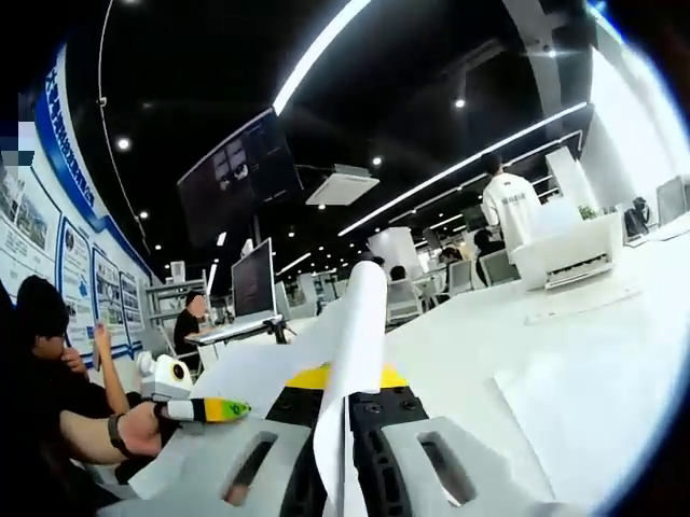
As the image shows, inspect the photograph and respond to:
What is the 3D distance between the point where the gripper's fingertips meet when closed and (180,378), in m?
0.27

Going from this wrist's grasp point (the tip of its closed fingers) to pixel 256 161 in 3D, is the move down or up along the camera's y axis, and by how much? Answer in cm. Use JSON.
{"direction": "up", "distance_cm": 40.2}

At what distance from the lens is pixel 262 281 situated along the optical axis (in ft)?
2.24

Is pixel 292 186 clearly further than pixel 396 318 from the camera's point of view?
No

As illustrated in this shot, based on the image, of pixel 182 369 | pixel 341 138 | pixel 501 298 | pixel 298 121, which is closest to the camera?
pixel 182 369

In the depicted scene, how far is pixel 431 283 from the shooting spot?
327.6cm

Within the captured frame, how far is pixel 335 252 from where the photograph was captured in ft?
18.38

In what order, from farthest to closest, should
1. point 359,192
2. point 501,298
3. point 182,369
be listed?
point 359,192
point 501,298
point 182,369

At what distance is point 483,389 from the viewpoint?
20.9 cm

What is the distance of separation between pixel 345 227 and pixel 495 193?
4222 mm

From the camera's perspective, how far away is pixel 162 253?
13.297 feet

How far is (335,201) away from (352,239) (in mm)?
1852

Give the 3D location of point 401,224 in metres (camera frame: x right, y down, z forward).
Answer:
(1.467, -0.976, 5.788)

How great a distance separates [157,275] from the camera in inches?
170.90

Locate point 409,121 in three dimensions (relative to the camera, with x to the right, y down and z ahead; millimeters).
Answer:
(873, -1935, 2609)

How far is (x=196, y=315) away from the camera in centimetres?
197.4

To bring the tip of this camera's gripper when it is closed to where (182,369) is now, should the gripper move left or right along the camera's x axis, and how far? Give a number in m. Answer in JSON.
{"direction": "left", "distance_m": 0.236}

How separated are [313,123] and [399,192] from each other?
2.78 metres

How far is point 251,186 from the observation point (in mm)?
706

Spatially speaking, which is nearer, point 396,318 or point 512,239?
point 512,239

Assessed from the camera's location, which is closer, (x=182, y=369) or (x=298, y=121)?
(x=182, y=369)

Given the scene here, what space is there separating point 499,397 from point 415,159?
160.19 inches

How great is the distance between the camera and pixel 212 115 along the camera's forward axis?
1.77 m

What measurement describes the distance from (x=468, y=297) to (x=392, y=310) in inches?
80.22

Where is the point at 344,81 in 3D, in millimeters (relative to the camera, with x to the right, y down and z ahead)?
(-12, -1894, 1832)

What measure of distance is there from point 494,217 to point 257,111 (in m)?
2.53

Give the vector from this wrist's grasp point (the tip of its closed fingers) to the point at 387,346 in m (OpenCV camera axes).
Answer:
(0.099, 0.166, 0.433)
